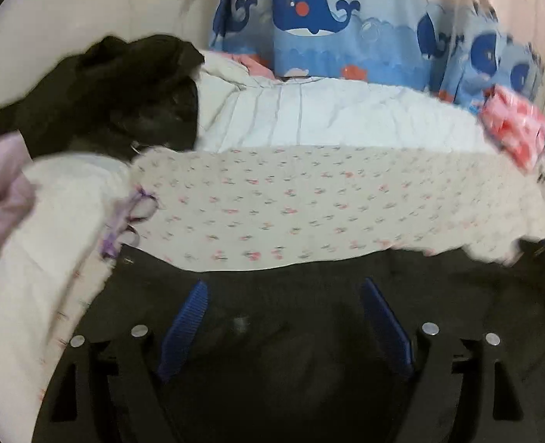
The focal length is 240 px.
Q: Is the whale-print curtain seen at [322, 19] in front of the floral sheet seen at [303, 201], as seen from the camera? True or false?
A: false
Q: Length of the straight line joining the whale-print curtain seen at [322, 19] and the floral sheet seen at [303, 201], in mm? Roughly is fine. Leave out the unit.
A: 671
Q: How far is point [143, 101] away from point [285, 209], in mm? Roughly is fine. Leave out the unit.
A: 354
Q: Point [143, 101] is it farther from camera than point [358, 130]? True or false?
A: false
